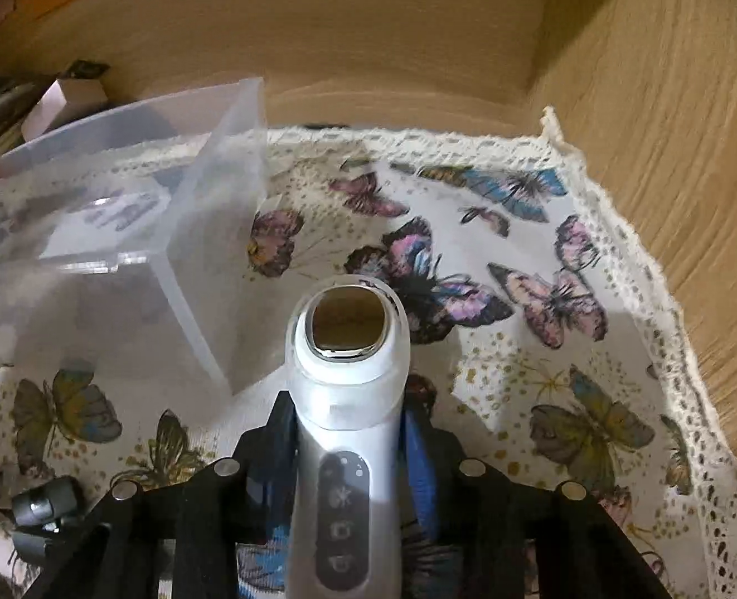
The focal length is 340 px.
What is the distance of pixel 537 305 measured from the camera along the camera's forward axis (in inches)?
6.48

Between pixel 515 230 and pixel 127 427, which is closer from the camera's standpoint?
pixel 127 427

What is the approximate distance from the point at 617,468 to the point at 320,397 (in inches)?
4.61

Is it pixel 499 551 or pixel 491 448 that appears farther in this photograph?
pixel 491 448

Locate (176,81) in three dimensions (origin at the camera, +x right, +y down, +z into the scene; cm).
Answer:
(-18.3, -21.9, 24.8)

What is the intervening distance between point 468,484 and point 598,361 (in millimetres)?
121

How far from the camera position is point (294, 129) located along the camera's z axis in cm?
25.3

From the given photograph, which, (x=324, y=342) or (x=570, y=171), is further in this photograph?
(x=570, y=171)

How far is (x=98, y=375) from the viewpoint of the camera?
0.116 metres

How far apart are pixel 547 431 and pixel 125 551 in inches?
5.14

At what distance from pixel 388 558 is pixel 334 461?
33 mm

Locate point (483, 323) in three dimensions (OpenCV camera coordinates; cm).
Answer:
(5.3, 1.1, 15.3)

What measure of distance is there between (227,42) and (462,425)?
1.135 feet

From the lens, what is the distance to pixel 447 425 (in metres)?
0.121

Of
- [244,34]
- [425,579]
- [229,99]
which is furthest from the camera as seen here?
[244,34]

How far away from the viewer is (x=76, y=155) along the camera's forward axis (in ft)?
0.606

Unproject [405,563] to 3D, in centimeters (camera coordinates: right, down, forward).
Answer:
(1.3, 8.4, 8.6)

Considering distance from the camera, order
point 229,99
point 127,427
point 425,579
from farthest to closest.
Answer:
point 229,99
point 127,427
point 425,579

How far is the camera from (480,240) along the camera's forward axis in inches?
7.48

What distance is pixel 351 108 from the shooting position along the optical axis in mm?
298

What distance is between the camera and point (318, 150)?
0.247 m

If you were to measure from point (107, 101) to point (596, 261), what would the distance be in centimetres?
45.6

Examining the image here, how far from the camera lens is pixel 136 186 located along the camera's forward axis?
8.48 inches
